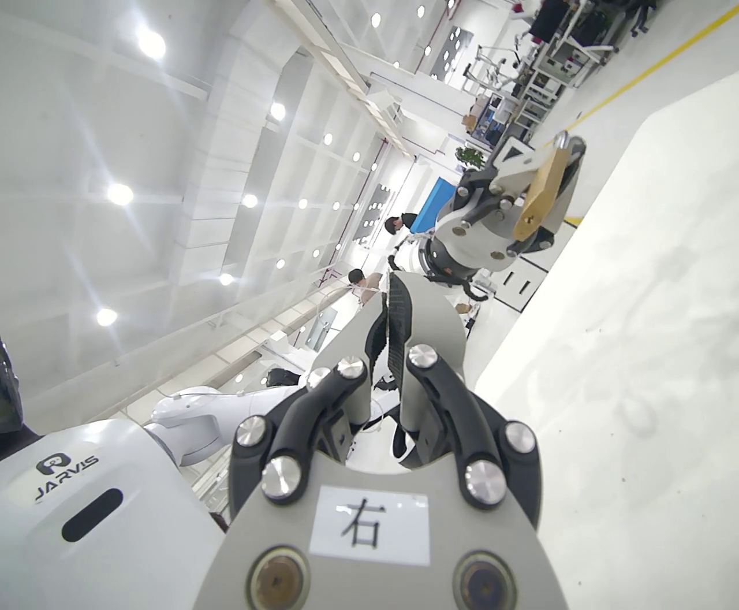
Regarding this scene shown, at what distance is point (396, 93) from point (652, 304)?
522.3 centimetres

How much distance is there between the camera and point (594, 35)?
3146 mm

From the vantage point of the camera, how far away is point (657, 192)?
0.331 meters

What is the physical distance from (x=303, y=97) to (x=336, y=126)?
0.984 meters

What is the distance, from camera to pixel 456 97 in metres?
4.316

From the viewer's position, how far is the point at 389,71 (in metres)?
4.128

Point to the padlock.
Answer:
(538,187)

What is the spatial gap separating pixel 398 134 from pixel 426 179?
1073 millimetres

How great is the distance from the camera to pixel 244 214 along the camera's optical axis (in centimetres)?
365.8

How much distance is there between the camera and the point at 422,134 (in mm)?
5688

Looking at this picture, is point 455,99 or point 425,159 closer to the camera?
point 455,99

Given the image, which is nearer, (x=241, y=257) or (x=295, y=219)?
(x=241, y=257)

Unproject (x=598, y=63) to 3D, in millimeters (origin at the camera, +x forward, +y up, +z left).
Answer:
(3534, 3214, -3060)

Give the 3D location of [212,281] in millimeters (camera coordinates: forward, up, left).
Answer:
(3734, 187, 2294)

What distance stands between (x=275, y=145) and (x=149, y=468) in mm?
3974

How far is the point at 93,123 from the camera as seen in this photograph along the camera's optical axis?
6.182ft

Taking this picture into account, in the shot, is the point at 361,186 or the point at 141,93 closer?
the point at 141,93

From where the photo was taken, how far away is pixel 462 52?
16.578 feet
